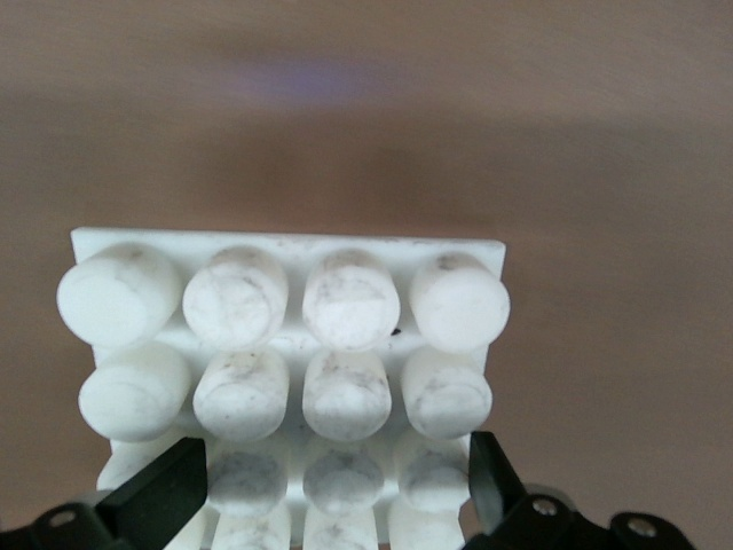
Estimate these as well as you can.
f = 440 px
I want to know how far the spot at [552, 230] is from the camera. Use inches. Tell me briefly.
The spot at [552, 230] is at a depth of 5.5 in.
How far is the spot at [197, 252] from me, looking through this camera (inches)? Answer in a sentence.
As far as I can tell, the spot at [197, 252] is 4.9 in from the camera.
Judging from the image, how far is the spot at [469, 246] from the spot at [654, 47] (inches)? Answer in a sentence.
The spot at [469, 246] and the spot at [654, 47] are 3.0 in apart.
